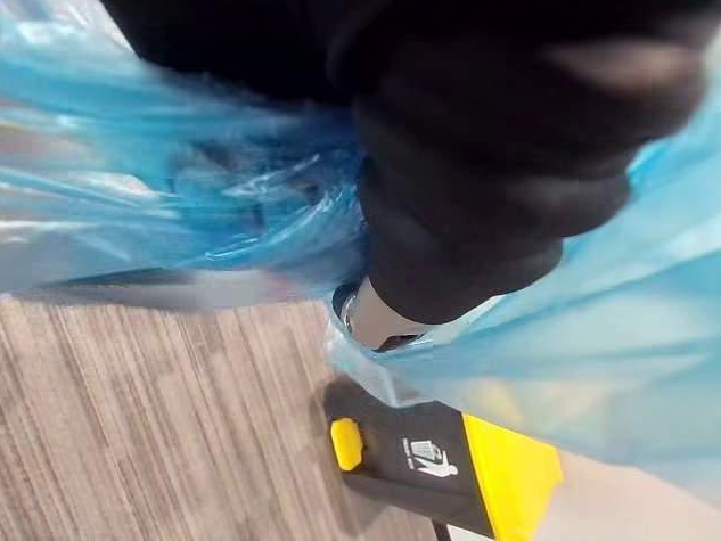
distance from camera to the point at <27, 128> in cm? 8.3 centimeters
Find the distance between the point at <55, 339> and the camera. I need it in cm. 54.9 centimeters
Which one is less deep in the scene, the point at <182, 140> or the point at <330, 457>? the point at <182, 140>
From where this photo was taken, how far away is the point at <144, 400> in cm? 62.4 centimeters
